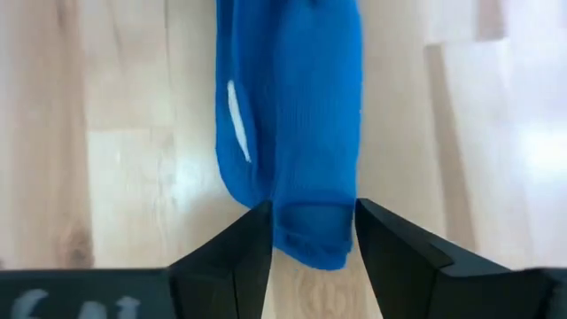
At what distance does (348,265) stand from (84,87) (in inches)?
6.31

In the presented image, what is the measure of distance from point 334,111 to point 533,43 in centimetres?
12.4

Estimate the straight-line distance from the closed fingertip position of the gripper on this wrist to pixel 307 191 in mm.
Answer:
9

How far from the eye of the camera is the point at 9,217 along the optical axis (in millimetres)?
140

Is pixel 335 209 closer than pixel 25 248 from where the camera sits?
Yes

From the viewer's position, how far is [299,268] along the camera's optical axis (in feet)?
0.458

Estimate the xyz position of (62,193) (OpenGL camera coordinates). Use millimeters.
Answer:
(-111, -15, -141)

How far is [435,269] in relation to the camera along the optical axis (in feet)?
0.189

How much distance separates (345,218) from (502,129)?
10.1cm

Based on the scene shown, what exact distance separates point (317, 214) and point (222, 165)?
0.174 feet

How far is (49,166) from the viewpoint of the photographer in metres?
0.142

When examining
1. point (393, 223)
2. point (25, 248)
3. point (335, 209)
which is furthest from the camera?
point (25, 248)

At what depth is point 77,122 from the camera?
14.4 cm

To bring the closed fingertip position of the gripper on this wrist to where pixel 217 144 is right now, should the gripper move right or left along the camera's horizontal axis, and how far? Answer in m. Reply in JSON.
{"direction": "left", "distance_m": 0.044}

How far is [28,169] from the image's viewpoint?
0.465 ft

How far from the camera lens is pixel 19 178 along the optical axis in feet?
0.464

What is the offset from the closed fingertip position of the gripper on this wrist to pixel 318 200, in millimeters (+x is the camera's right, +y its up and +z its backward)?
(3, 4, -5)

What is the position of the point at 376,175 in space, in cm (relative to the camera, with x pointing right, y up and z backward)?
(4.6, -0.7, -14.4)

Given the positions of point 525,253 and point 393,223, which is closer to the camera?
point 393,223

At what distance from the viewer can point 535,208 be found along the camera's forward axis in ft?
0.469

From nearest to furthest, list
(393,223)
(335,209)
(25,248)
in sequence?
(393,223) < (335,209) < (25,248)

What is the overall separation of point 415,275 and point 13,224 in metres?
0.180

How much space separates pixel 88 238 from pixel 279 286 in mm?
97

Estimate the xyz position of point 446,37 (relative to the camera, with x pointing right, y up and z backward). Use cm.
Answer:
(8.4, 6.6, -14.9)

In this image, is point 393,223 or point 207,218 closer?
point 393,223

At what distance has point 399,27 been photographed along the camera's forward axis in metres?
0.149

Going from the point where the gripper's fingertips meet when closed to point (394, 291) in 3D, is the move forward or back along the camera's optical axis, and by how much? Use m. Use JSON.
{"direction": "back", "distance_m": 0.035}
